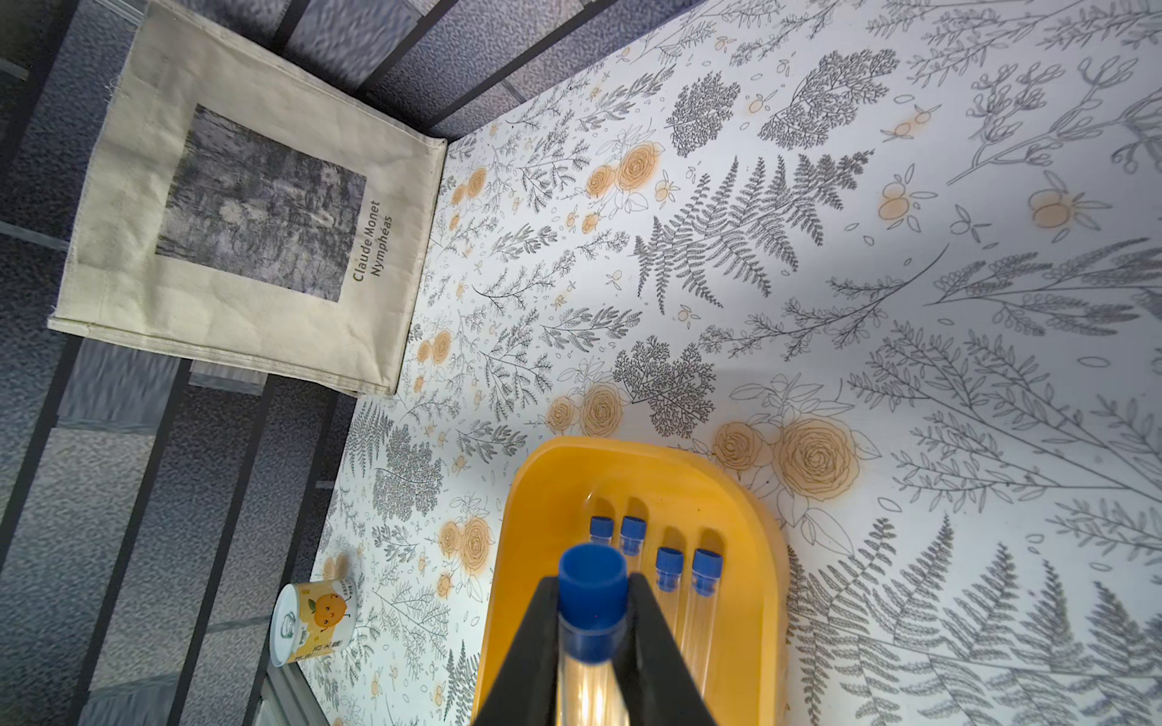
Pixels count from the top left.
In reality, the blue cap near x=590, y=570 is 0.5 inches wide.
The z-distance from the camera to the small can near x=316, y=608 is 17.6 inches.
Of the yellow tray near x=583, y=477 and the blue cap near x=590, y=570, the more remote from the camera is the yellow tray.
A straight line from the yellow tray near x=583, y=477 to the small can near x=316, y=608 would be 15.2 inches long.
